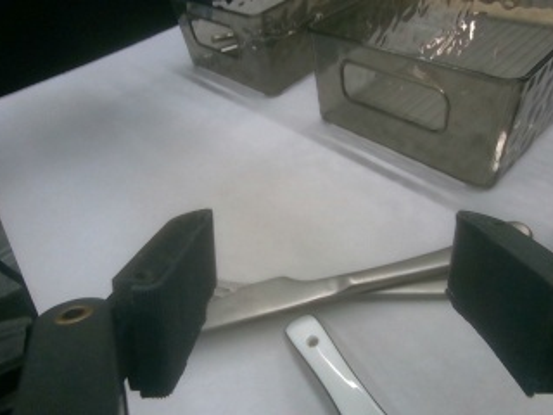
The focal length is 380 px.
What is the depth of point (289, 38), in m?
0.339
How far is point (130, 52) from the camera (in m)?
0.499
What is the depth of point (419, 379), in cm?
16.8
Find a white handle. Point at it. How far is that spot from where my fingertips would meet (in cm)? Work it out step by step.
Where the fingertips would meet: pixel (328, 229), depth ≈ 11.2 cm
White handle: pixel (308, 334), depth ≈ 18.0 cm
Ahead = object depth − fingertip depth = 18.0 − 11.2 = 6.8 cm
Right of the fingertips ≈ -0.4 cm
Down from the fingertips ≈ 5.4 cm
Total distance = √(ahead² + right² + down²) = √(6.8² + (-0.4)² + 5.4²) = 8.7 cm
